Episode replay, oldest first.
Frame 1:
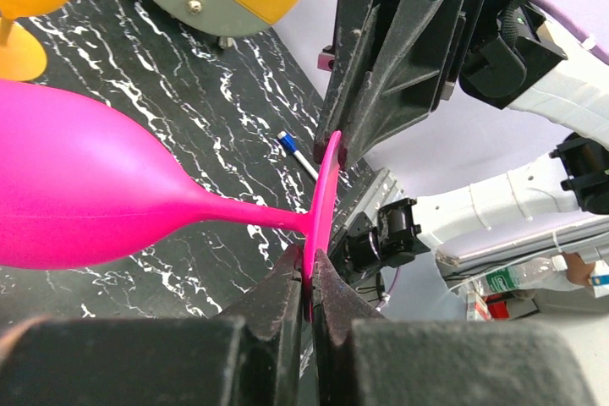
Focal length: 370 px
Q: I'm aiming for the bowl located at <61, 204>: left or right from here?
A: Left
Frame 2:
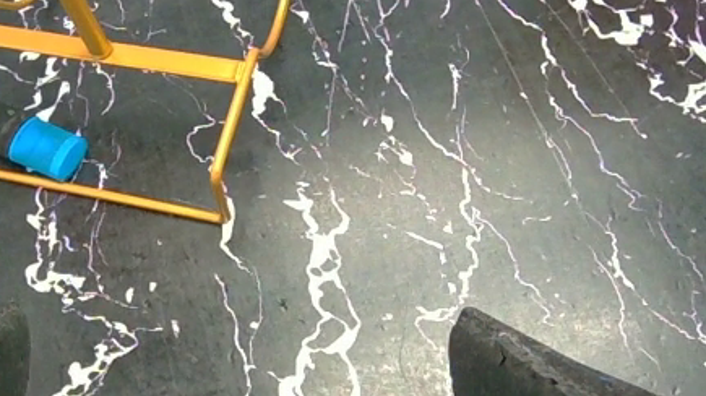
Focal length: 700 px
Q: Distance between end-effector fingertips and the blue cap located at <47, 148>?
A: 23.9 centimeters
